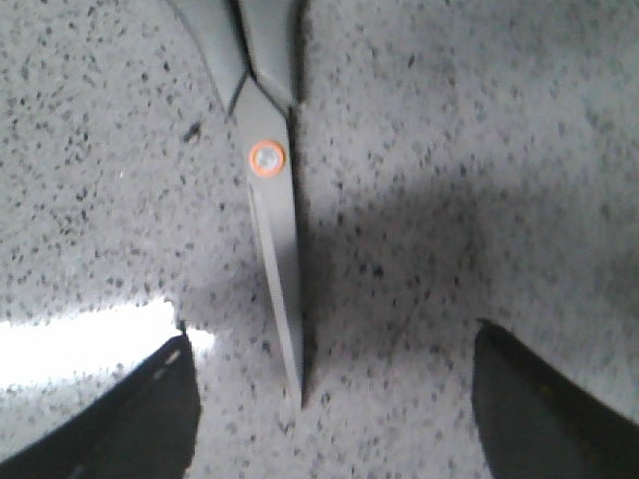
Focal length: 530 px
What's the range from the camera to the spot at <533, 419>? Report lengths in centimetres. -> 8.6
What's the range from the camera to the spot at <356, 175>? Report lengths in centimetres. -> 17.2
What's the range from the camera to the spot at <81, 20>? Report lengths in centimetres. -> 16.7
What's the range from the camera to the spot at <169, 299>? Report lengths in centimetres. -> 17.3
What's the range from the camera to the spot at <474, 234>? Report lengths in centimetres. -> 17.4
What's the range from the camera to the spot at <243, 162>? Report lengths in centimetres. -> 17.1
